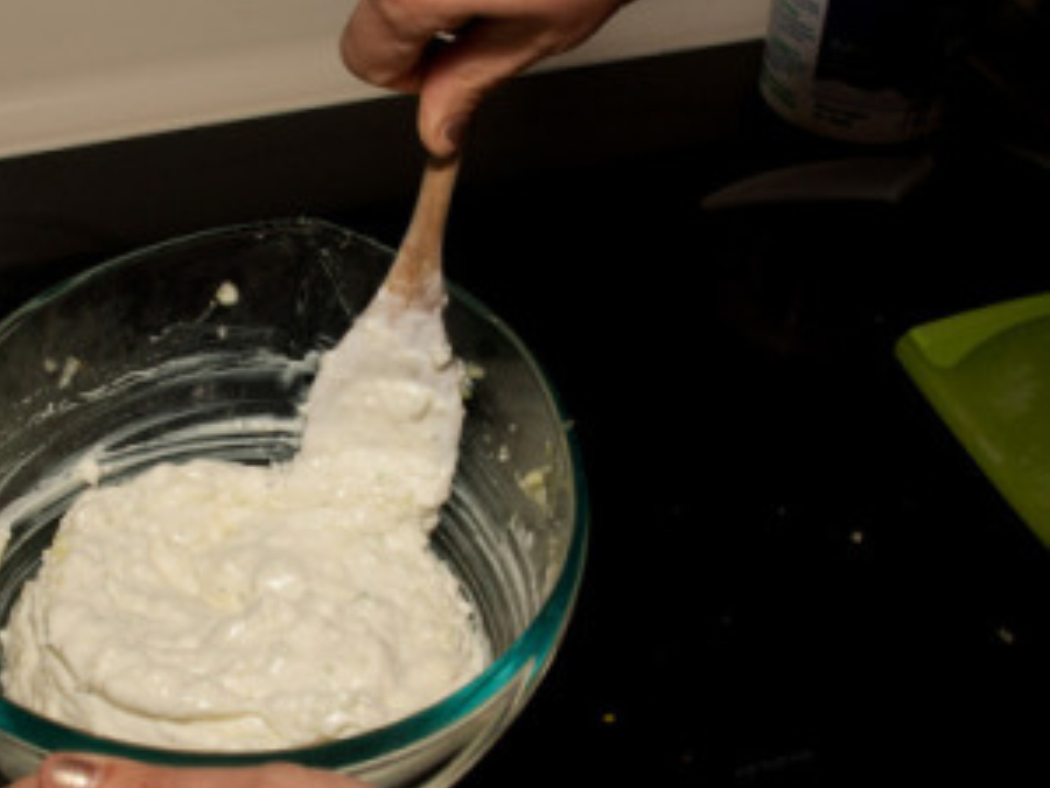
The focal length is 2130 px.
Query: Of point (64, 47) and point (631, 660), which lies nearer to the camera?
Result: point (631, 660)
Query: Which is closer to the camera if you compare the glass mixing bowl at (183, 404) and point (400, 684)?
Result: point (400, 684)
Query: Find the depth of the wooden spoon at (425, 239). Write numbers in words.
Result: six hundred twenty-three millimetres
